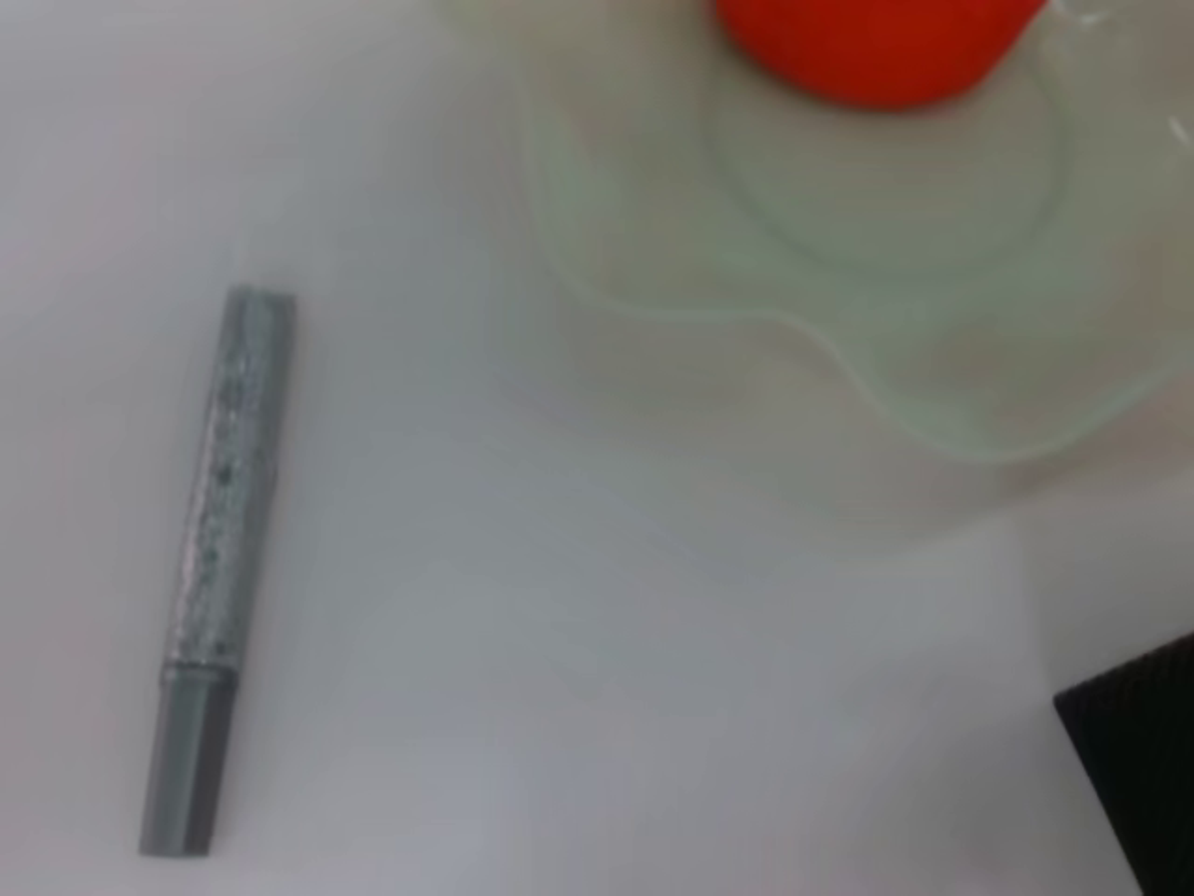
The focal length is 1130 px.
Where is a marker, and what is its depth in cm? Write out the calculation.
Position in the image: (237, 458)
Endpoints: (168, 855), (268, 291)
Apparent size = sqrt((268 - 168)^2 + (855 - 291)^2) = 573 px
Physical size ≈ 10.9 cm
Distance from the camera = focal length * physical size / apparent size = 1130 * 10.9 / 573 = 21.5 cm
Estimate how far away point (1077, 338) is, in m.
0.253
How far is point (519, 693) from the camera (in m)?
0.214
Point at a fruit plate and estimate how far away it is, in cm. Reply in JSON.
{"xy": [984, 251], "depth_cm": 25.8}
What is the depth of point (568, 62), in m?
0.268
